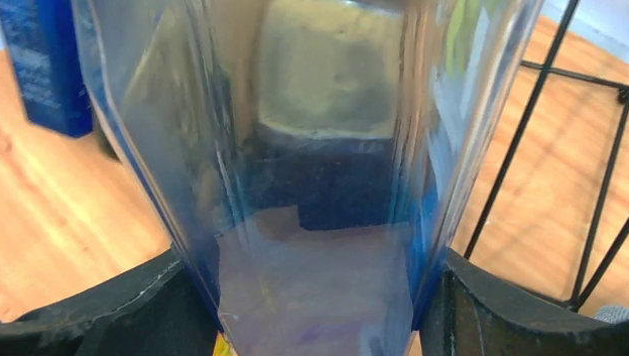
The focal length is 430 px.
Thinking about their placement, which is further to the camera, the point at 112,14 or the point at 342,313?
the point at 342,313

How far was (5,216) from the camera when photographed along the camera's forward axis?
42.1 centimetres

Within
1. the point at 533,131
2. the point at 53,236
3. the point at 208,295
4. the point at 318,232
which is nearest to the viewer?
the point at 318,232

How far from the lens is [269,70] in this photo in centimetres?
6.6

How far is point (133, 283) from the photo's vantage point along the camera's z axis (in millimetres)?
93

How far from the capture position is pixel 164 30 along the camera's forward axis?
6.4 centimetres

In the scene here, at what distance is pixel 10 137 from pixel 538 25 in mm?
537

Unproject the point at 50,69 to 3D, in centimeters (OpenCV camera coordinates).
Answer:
(-21.3, -8.8, 36.1)

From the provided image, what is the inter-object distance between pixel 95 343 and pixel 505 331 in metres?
0.064

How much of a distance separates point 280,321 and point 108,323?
5.0 centimetres

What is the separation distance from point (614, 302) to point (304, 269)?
32.1 cm

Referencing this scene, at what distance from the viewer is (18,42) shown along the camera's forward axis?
35.9cm

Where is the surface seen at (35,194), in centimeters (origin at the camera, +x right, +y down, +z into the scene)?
(-26.5, 1.6, 42.5)

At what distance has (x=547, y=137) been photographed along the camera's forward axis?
1.198 ft

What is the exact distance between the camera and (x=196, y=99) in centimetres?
7.0

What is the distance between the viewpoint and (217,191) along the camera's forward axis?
82 millimetres

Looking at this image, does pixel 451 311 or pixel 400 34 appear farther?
pixel 451 311
